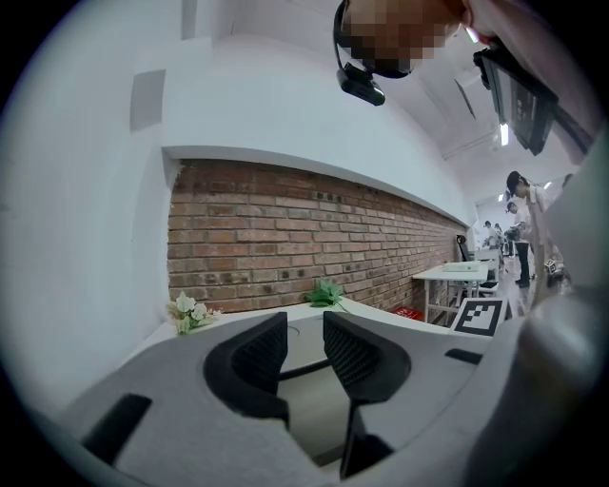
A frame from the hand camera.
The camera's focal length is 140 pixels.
Of the two, pixel (414, 351) and pixel (359, 132), which one is farther back?
I'd go with pixel (359, 132).
which is nearer, pixel (413, 258) or pixel (324, 245)
Pixel (324, 245) sits closer.
Is it the case that pixel (358, 262) lies farther from the camera than pixel (360, 305)?
yes
distance from camera to pixel (408, 138)?
1246 millimeters or so.
Work out how far pixel (414, 351) is from pixel (413, 258).
1451 millimeters
